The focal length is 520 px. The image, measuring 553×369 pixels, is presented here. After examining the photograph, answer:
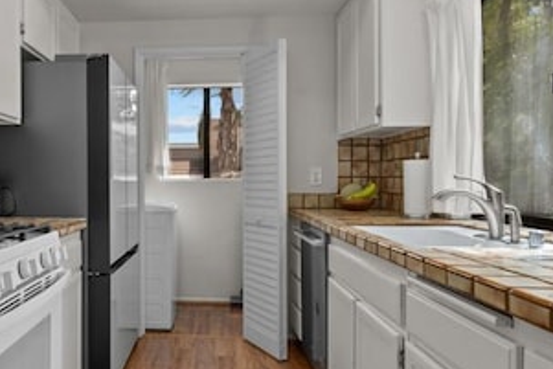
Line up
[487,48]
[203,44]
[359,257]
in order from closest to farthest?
[359,257] → [487,48] → [203,44]

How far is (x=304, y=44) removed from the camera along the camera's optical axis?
3.87 m

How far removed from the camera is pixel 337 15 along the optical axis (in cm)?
382

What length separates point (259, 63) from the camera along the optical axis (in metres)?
3.33

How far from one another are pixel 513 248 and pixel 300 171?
2.22 metres

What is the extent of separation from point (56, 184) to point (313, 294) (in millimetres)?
1436

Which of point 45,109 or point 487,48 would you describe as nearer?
point 45,109

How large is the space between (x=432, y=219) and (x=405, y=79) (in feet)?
2.42

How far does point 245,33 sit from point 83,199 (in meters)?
1.97

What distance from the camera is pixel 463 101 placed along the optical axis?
255cm

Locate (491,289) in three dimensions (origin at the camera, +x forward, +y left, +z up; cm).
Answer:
(107, -38, -19)

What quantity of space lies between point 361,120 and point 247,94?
2.41 feet

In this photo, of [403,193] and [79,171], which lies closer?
[79,171]

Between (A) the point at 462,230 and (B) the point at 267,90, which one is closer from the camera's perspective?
(A) the point at 462,230

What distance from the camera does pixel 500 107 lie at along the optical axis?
2744 millimetres

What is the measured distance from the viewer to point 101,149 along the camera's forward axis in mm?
2426

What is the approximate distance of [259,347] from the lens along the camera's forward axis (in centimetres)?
334

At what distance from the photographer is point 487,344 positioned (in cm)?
112

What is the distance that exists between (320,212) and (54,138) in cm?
166

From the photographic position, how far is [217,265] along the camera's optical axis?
4.40 meters

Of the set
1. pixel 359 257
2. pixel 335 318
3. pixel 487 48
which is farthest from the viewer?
pixel 487 48

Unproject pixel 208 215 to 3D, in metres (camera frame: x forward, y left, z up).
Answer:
(4.39, 0.60, -0.26)

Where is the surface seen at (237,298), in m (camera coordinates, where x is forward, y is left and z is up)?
(4.36, 0.35, -0.94)
